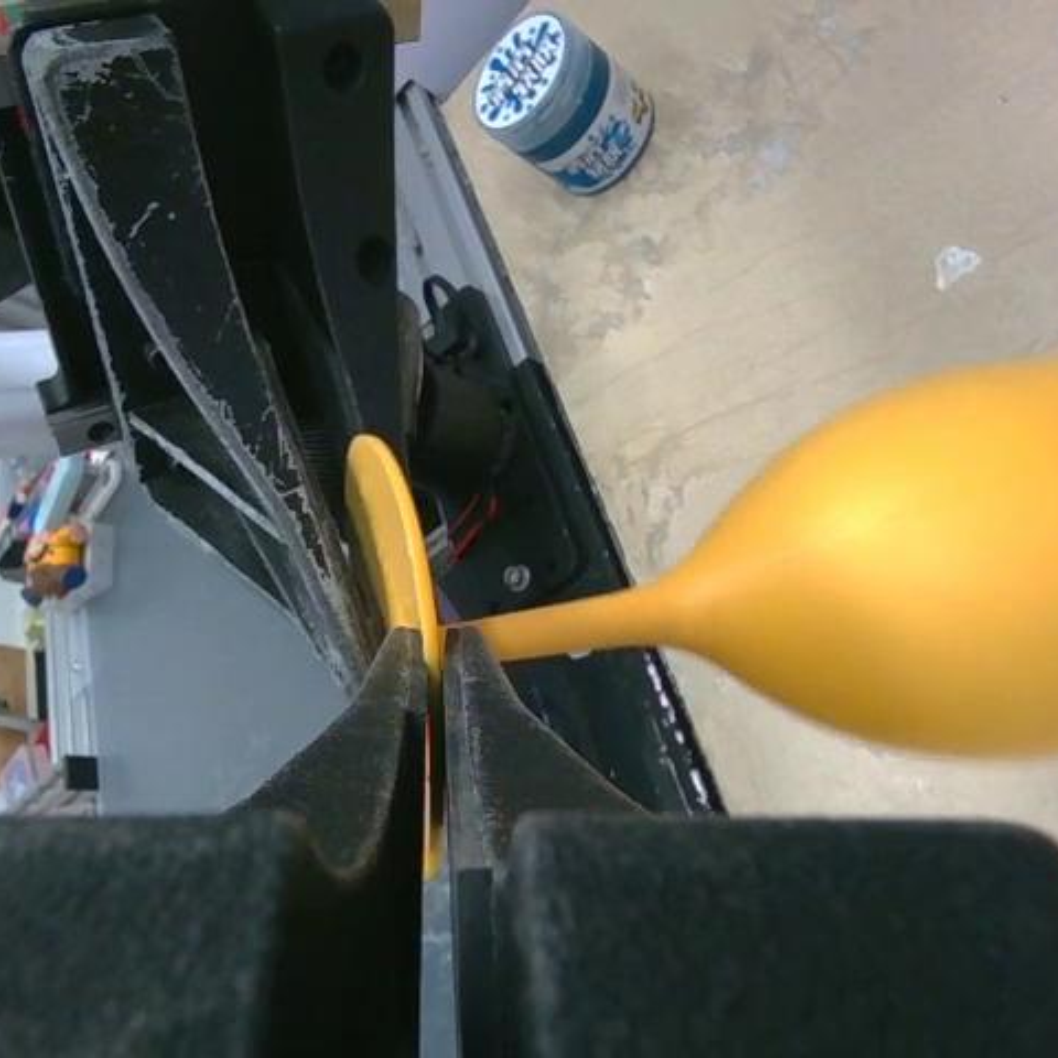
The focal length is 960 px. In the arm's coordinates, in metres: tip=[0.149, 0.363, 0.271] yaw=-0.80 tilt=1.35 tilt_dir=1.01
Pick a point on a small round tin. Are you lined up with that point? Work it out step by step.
Small round tin: at (563, 104)
Where the gripper would land if it went straight down: (1003, 771)
Error right in the image ≈ -0.115 m
Error up in the image ≈ 0.317 m
Image right, in the arm's axes = (cos(yaw), sin(yaw)) = (cos(-0.80), sin(-0.80)) = (0.697, -0.717)
Image up, in the arm's axes = (-sin(yaw), cos(yaw)) = (0.717, 0.697)
Move = error right * image right + error up * image up = -0.115 * (0.697, -0.717) + 0.317 * (0.717, 0.697) = (0.147, 0.303) m
Target = tip + move = (0.149, 0.363) + (0.147, 0.303) = (0.296, 0.666) m
Distance to move = sqrt(0.147^2 + 0.303^2) = 0.337 m
Lined up (within 0.02 m)? 0.337 >= 0.02, so no
